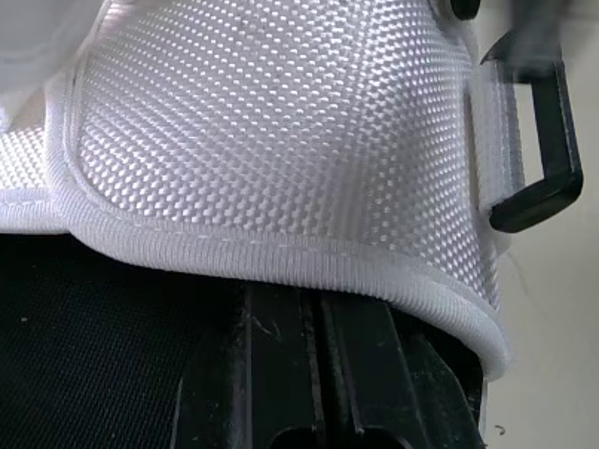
Q: What's the distance to pixel x=60, y=415 from the camera position, in centimeters?
A: 8.5
Q: Pixel x=440, y=425 — depth, in centimeters?
A: 6.3
Q: How big is the depth gap between pixel x=183, y=127 and pixel x=358, y=385, in centimeters?
A: 2.1
Q: Which sits in front relative to the camera, pixel x=103, y=23 or pixel x=326, y=341?
A: pixel x=326, y=341
Q: Say how far pixel x=124, y=208 is from pixel x=358, y=385. In centimeters, please.
A: 3.9
